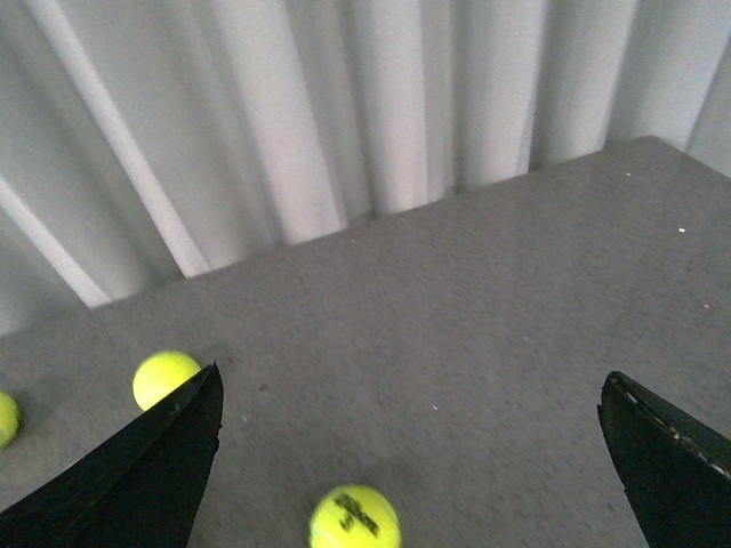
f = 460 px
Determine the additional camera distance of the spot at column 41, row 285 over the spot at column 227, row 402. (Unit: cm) 14 centimeters
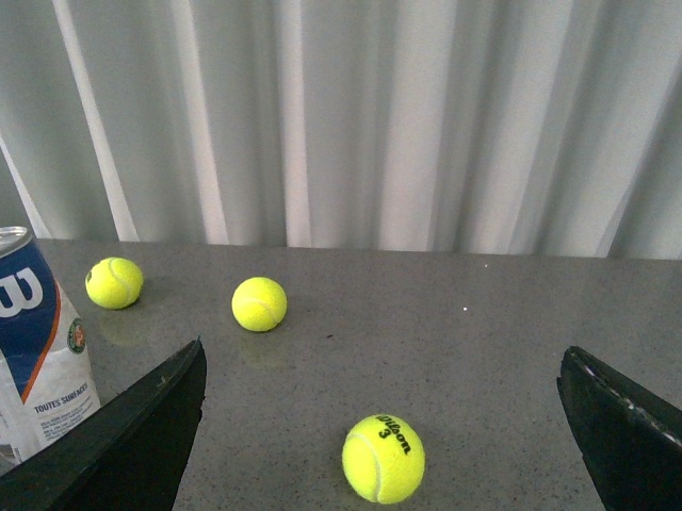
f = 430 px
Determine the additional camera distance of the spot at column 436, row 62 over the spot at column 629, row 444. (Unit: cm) 48 centimeters
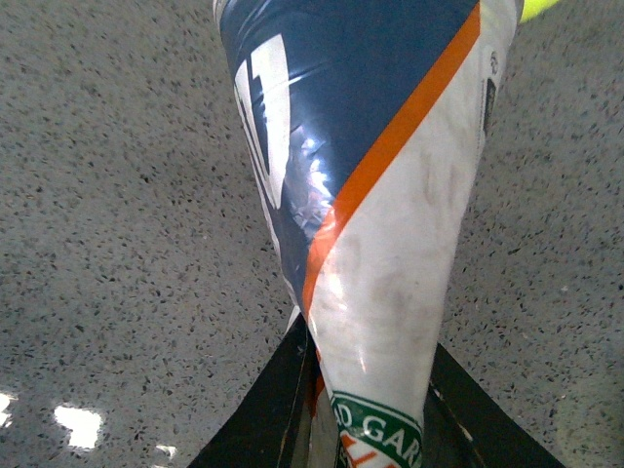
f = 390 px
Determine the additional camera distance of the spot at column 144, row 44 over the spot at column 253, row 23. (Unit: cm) 11 centimeters
